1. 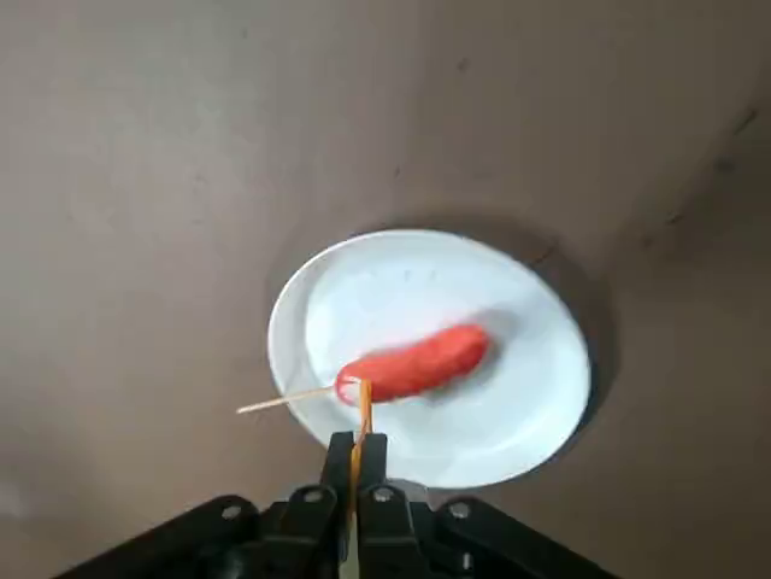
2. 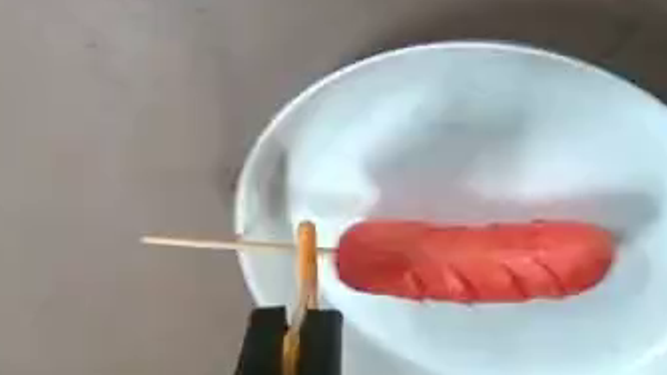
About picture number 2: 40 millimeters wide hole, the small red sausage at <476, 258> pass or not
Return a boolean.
true

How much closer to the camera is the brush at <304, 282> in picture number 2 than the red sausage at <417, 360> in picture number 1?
81 millimeters

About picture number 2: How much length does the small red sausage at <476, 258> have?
about 96 millimeters

